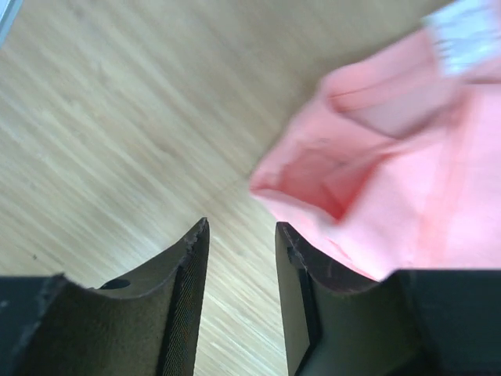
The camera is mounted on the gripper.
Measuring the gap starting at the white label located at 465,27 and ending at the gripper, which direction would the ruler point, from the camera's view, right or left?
Left.
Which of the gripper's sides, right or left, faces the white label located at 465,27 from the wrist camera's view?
Right.
